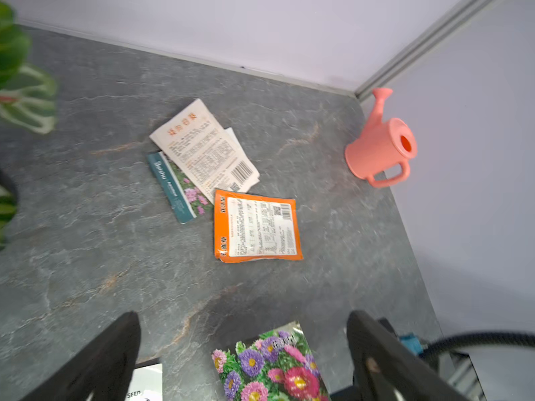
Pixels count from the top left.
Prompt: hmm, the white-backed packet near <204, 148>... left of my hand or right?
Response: left

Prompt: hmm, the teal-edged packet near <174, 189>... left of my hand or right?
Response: left

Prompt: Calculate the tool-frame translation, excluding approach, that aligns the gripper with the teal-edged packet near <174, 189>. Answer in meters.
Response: 0.100 meters left, then 0.060 meters down

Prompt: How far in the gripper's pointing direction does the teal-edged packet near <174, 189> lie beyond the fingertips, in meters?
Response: 0.256 meters

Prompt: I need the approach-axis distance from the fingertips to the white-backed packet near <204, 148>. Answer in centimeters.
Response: 32.3 centimeters

